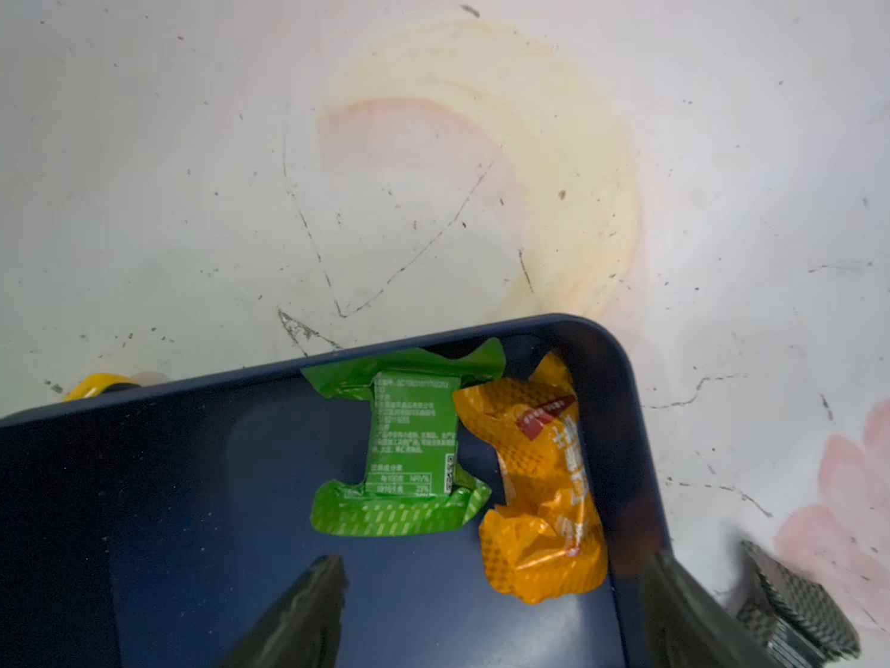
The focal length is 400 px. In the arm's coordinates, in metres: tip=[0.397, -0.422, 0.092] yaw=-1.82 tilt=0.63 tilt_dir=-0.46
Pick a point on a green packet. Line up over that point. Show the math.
Green packet: pixel (408, 447)
Where the gripper would land: (472, 515)
Error right in the image ~ -0.024 m
Error up in the image ~ 0.025 m
Image right, in the arm's axes = (cos(yaw), sin(yaw)) = (cos(-1.82), sin(-1.82)) = (-0.247, -0.969)
Image up, in the arm's axes = (-sin(yaw), cos(yaw)) = (0.969, -0.247)
Move = error right * image right + error up * image up = -0.024 * (-0.247, -0.969) + 0.025 * (0.969, -0.247) = (0.030, 0.017) m
Target = tip + move = (0.397, -0.422) + (0.030, 0.017) = (0.427, -0.405) m
Length of the move = sqrt(0.030**2 + 0.017**2) = 0.034 m
Lined up already (within 0.02 m)? 0.034 >= 0.02, so no
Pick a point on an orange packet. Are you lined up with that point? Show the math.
Orange packet: pixel (542, 491)
Where the gripper would land: (472, 515)
Error right in the image ~ 0.026 m
Error up in the image ~ 0.009 m
Image right, in the arm's axes = (cos(yaw), sin(yaw)) = (cos(-1.82), sin(-1.82)) = (-0.247, -0.969)
Image up, in the arm's axes = (-sin(yaw), cos(yaw)) = (0.969, -0.247)
Move = error right * image right + error up * image up = 0.026 * (-0.247, -0.969) + 0.009 * (0.969, -0.247) = (0.002, -0.027) m
Target = tip + move = (0.397, -0.422) + (0.002, -0.027) = (0.399, -0.449) m
Length of the move = sqrt(0.002**2 + (-0.027)**2) = 0.027 m
Lined up (within 0.02 m)? 0.027 >= 0.02, so no
